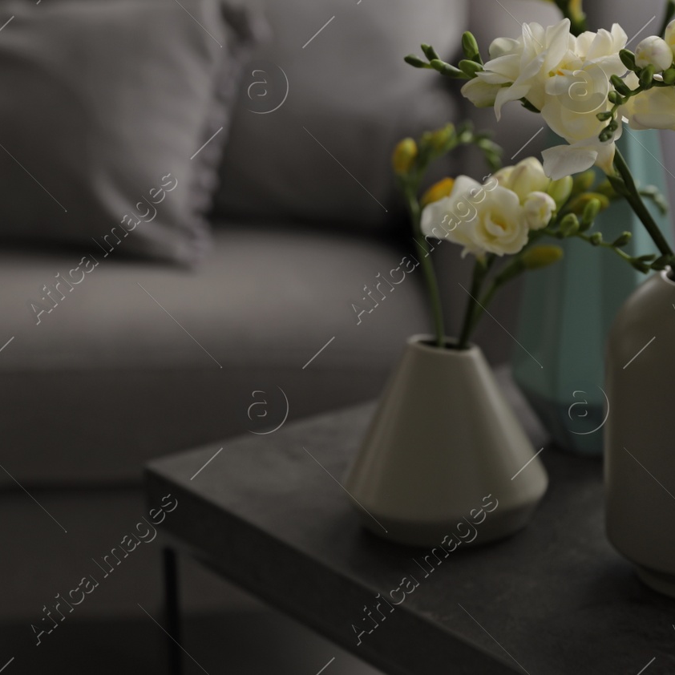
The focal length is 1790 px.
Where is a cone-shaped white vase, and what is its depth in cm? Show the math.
Position in the image: (445, 454)
Opposite edges: (430, 338), (447, 533)
Size in the image = √((447 − 430)² + (533 − 338)²) = 196 px
True size ≈ 10.1 cm
Depth = focal length × true size ÷ size in the image = 1790 × 10.1 ÷ 196 = 92.2 cm
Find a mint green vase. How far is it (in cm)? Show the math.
Position in the image: (584, 313)
Opposite edges: (553, 439), (645, 131)
Size in the image = √((645 − 553)² + (439 − 131)²) = 321 px
True size ≈ 18.4 cm
Depth = focal length × true size ÷ size in the image = 1790 × 18.4 ÷ 321 = 102.6 cm
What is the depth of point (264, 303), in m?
1.365
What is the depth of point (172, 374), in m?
1.311
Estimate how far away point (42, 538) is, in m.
1.316
